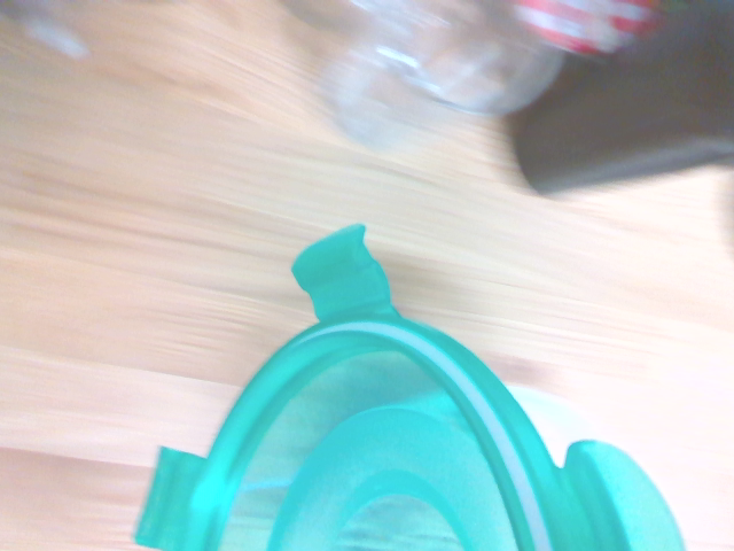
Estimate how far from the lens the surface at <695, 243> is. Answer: Roughly 0.485 m from the viewpoint.
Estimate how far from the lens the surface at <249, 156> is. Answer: Roughly 0.388 m from the viewpoint.
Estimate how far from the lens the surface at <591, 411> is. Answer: Roughly 0.463 m from the viewpoint.
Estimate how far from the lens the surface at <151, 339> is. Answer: Roughly 0.381 m from the viewpoint.
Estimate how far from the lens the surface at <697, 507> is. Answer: Roughly 0.497 m from the viewpoint.
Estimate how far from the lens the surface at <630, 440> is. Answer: Roughly 0.475 m from the viewpoint.
